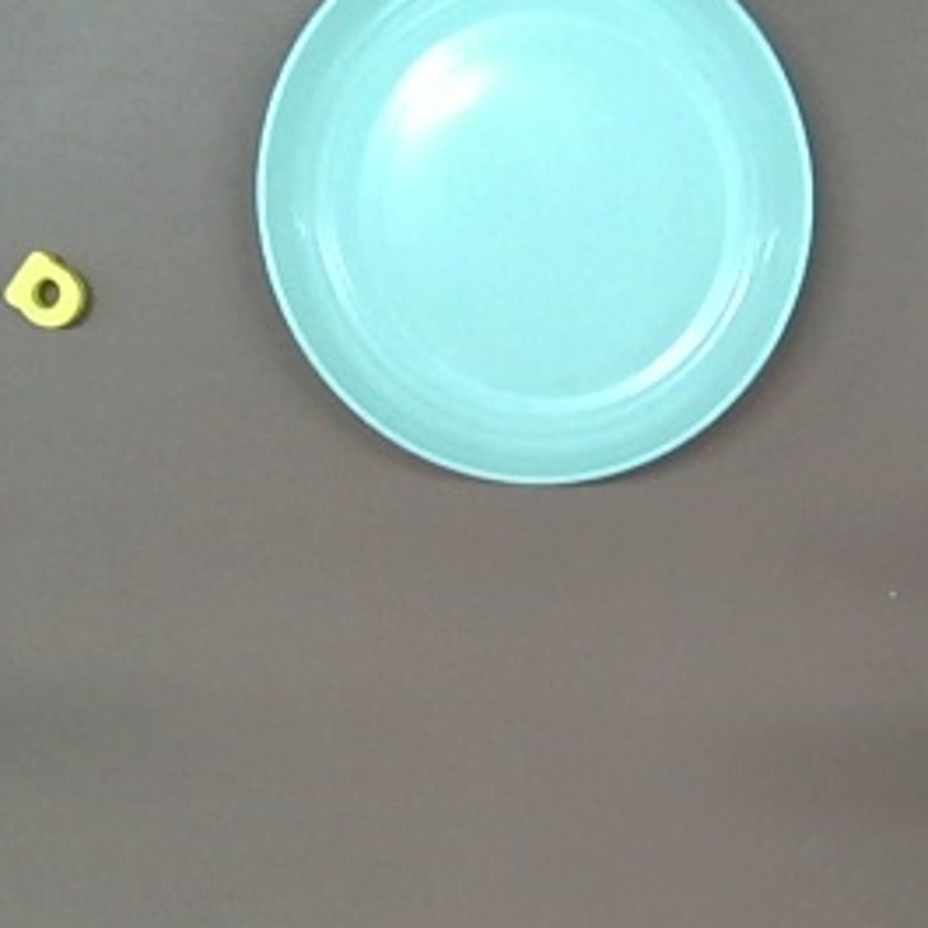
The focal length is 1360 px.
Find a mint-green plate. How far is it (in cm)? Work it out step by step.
Position in the image: (534, 159)
Opposite edges: (257, 196), (810, 196)
Apparent size = 810 - 257 = 553 px
Physical size ≈ 19.8 cm
Distance = focal length × physical size / apparent size = 1360 × 19.8 / 553 = 48.7 cm
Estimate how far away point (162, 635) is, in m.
0.559
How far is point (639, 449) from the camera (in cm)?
51.6
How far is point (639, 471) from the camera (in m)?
0.539
